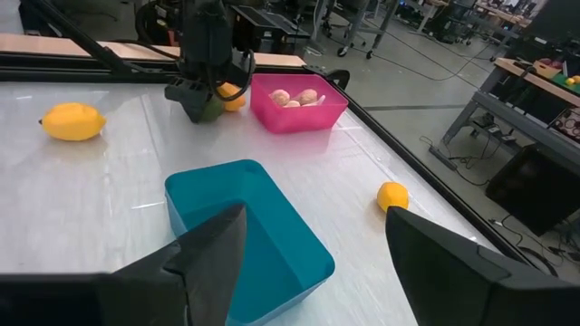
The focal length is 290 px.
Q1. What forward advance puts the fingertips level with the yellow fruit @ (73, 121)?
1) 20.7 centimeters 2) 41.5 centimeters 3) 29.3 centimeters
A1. 3)

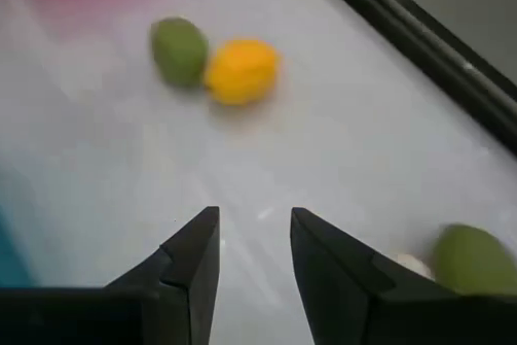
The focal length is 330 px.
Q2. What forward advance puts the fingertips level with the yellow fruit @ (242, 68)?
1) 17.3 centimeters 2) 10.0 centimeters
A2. 1)

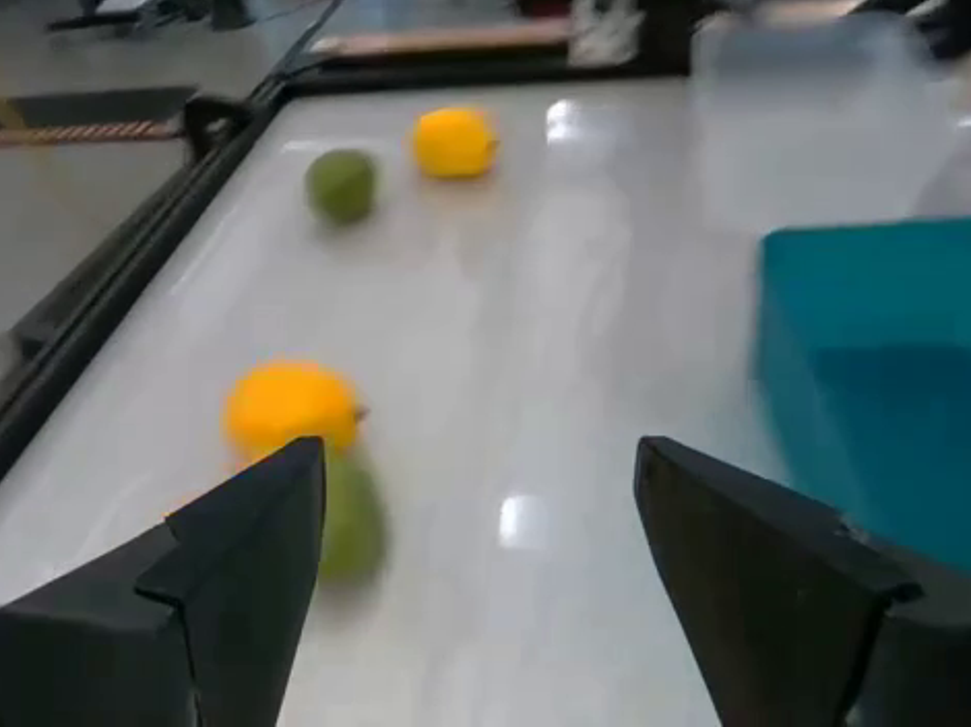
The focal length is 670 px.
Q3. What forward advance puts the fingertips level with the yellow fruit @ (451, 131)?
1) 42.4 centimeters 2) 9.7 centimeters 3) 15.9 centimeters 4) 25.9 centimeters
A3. 1)

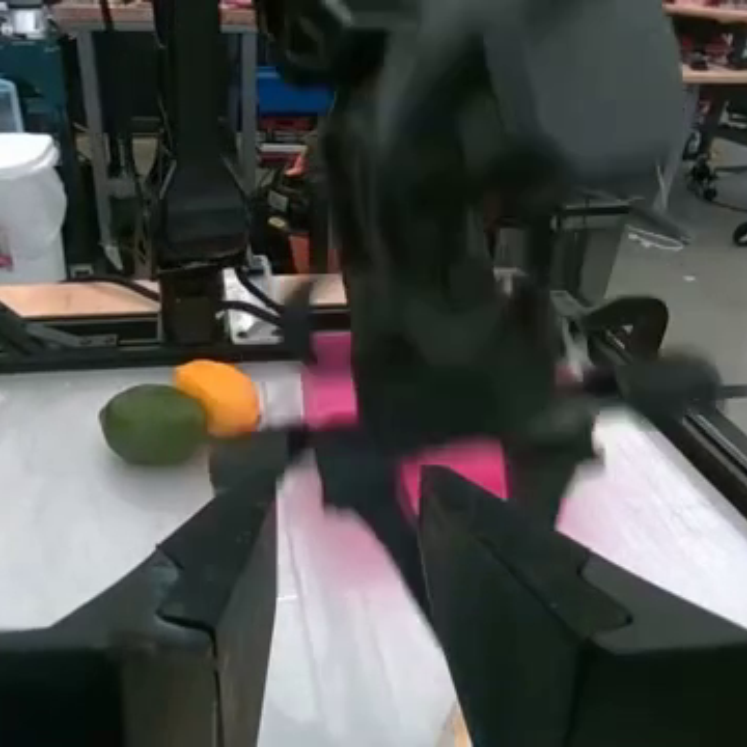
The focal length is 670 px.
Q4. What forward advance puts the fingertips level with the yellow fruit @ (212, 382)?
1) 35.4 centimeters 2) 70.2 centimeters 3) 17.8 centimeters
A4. 1)

